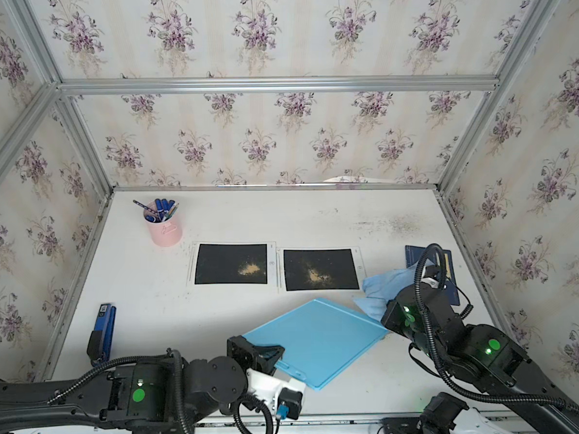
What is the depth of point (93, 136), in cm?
111.0
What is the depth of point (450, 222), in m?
1.173
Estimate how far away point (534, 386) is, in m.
0.466
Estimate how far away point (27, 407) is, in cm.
43.7
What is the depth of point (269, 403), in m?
0.506
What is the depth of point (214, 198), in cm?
124.9
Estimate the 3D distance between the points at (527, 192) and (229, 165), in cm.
85.8
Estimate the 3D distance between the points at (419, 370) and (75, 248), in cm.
99.2
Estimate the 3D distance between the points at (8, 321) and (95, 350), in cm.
20.4
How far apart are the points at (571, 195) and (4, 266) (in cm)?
127.8
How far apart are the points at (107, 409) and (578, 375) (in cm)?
94.0
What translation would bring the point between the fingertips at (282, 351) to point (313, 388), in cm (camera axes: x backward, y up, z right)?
9.5, -2.1, 4.3
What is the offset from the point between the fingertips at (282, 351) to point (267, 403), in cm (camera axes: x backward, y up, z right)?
12.7, -2.8, -2.7
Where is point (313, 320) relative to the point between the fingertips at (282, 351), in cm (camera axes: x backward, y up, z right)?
-12.1, 2.2, 7.2
